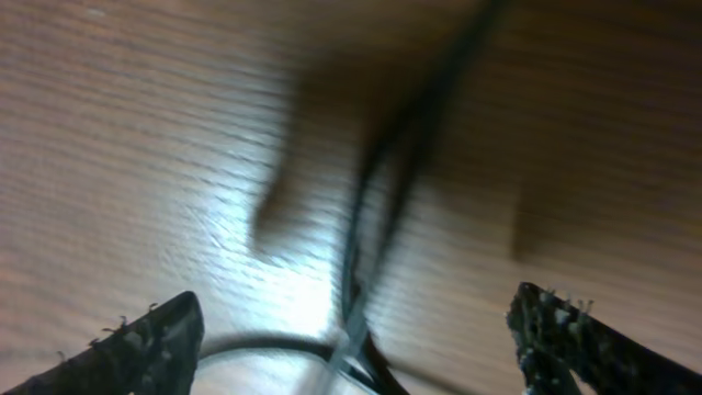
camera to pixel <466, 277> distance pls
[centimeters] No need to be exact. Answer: About 11 cm
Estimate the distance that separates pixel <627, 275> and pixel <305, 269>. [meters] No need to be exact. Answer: About 0.10 m
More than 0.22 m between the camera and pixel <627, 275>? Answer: No
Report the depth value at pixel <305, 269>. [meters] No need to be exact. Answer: About 0.12 m
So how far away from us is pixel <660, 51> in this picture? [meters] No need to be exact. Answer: About 0.09 m
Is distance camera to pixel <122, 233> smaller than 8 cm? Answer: No
